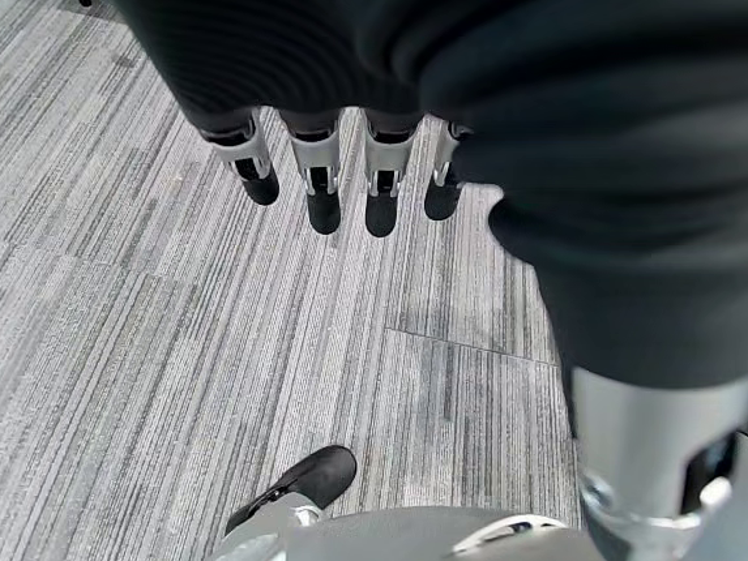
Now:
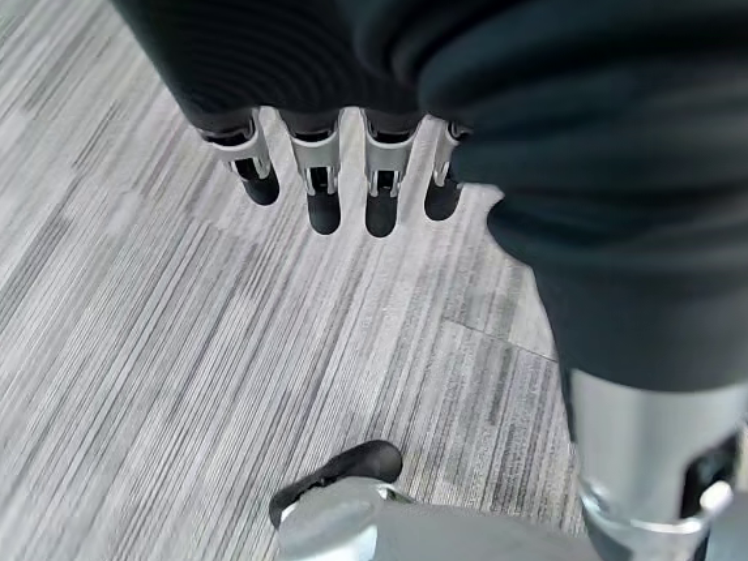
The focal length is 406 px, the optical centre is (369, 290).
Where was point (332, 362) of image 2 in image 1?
[284, 387]
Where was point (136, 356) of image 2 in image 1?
[81, 414]
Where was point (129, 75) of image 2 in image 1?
[60, 147]
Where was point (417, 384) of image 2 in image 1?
[370, 394]
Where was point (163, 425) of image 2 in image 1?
[116, 482]
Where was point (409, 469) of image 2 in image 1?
[376, 477]
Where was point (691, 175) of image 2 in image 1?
on the gripper
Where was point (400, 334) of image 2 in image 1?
[347, 350]
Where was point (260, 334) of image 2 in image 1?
[208, 372]
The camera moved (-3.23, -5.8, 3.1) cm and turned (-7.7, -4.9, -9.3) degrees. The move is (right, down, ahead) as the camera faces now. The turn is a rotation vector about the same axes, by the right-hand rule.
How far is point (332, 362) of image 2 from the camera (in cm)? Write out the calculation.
In image 1: (284, 387)
Lens distortion: small
With the camera's turn undone = (284, 387) rotated by (7.7, 4.9, 9.3) degrees = (311, 318)
Shift in y = 318 - 362 = -44 px
Pixels from centre = 318 - 290 = 28 px
Depth = (focal length · move down - pixels from centre · move ahead) / shift = (406 · (-5.8) - 28 · 3.1) / (-44) = (-2354.8 - 86.8) / (-44) = -2441.6 / (-44) = 55.5 cm
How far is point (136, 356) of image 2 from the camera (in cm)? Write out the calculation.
In image 1: (81, 414)
Lens distortion: small
With the camera's turn undone = (81, 414) rotated by (7.7, 4.9, 9.3) degrees = (126, 310)
Shift in y = 310 - 356 = -46 px
Pixels from centre = 310 - 290 = 20 px
Depth = (focal length · move down - pixels from centre · move ahead) / shift = (406 · (-5.8) - 20 · 3.1) / (-46) = (-2354.8 - 62) / (-46) = -2416.8 / (-46) = 52.5 cm
